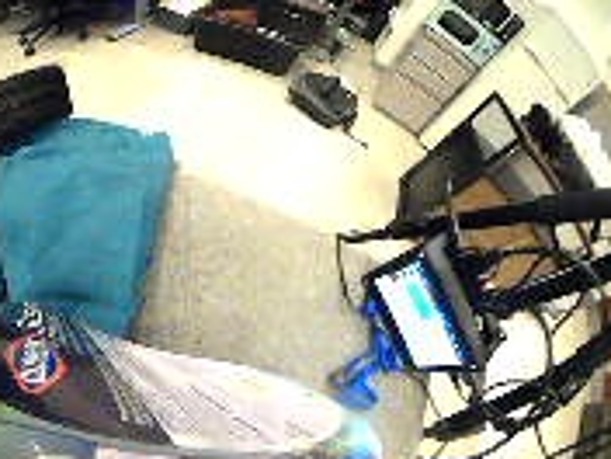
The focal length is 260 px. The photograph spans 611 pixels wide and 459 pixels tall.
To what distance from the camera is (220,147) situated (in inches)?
42.16

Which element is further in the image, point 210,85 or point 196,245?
point 210,85

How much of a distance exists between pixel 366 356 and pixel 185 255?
0.220 metres

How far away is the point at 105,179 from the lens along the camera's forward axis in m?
0.191

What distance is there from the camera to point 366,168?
54.43 inches

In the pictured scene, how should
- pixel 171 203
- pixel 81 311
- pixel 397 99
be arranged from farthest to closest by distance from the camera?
1. pixel 397 99
2. pixel 171 203
3. pixel 81 311

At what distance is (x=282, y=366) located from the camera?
227 millimetres

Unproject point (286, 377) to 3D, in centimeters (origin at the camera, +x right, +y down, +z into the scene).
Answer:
(-1.5, 14.0, 22.4)

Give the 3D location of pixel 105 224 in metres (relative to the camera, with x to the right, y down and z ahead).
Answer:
(-0.134, -0.010, 0.148)

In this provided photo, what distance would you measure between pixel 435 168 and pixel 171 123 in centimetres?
124.7

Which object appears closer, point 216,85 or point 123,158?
point 123,158

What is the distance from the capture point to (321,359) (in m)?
0.246

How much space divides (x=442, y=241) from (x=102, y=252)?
281 millimetres

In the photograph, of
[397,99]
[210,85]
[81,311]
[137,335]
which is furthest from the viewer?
[397,99]

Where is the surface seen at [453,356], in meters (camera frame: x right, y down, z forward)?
(0.151, 0.116, 0.223)

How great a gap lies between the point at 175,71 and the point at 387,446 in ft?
5.609

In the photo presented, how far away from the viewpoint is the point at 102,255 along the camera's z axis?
0.137 metres

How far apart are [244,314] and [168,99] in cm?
127.9

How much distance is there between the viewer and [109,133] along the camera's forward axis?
250mm

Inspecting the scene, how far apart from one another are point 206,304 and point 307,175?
1006 mm

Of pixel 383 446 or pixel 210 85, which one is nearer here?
pixel 383 446

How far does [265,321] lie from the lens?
242 millimetres

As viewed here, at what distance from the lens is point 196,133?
1.062m
